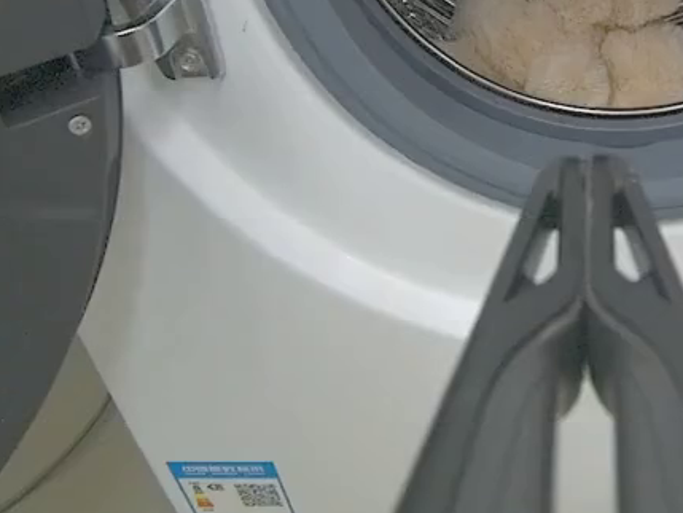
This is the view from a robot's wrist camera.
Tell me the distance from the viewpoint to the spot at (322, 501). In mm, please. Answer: 574 mm.
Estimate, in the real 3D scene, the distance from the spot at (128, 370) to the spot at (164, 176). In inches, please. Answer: 5.9 in.
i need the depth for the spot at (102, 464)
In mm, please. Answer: 776 mm.
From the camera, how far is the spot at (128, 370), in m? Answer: 0.514 m.
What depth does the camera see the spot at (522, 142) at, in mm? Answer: 409 mm.
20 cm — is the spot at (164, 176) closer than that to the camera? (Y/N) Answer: N.
